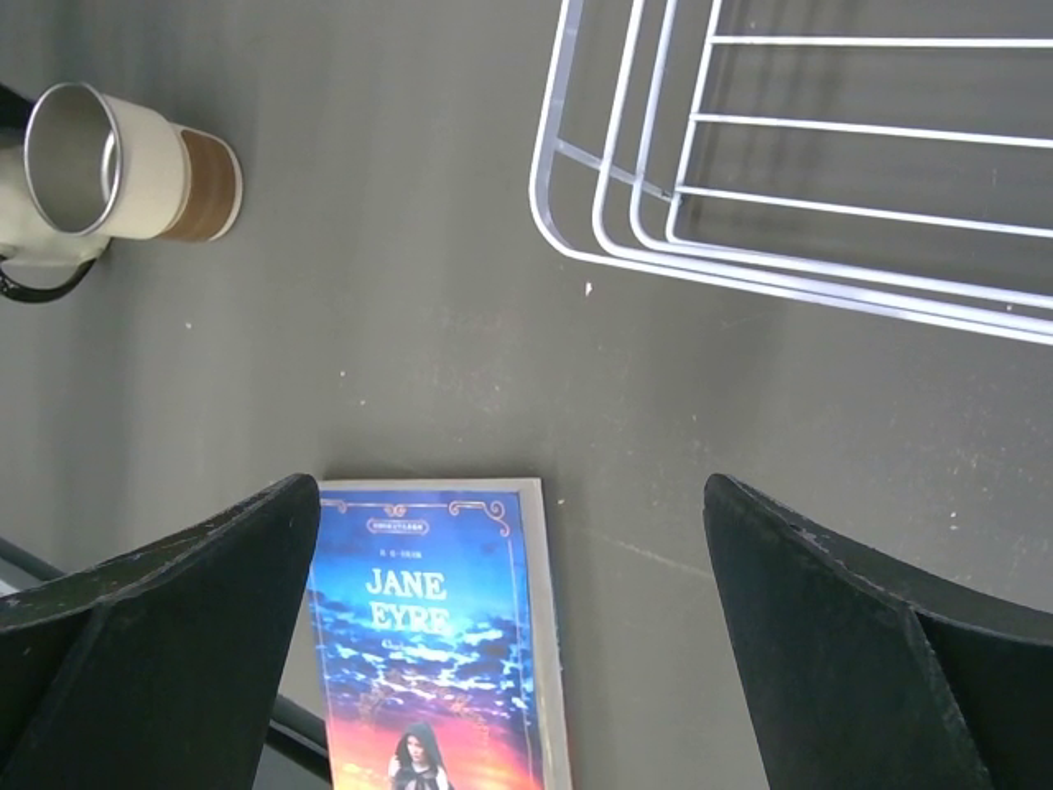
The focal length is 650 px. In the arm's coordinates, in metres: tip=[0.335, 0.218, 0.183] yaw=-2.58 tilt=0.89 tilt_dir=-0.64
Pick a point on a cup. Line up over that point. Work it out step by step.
Cup: at (119, 171)
Spot straight below the gripper: (661, 425)
Offset right in the image ≈ -0.251 m
Offset up in the image ≈ 0.123 m
Image right, in the arm's axes = (cos(yaw), sin(yaw)) = (cos(-2.58), sin(-2.58)) = (-0.846, -0.533)
Image up, in the arm's axes = (-sin(yaw), cos(yaw)) = (0.533, -0.846)
Move = offset right × image right + offset up × image up = -0.251 × (-0.846, -0.533) + 0.123 × (0.533, -0.846) = (0.278, 0.030) m
New position = tip + move = (0.335, 0.218) + (0.278, 0.030) = (0.613, 0.248) m
Distance to move = √(0.278² + 0.030²) = 0.280 m
Lined up to begin with (within 0.02 m)? 0.280 ≥ 0.02, so no
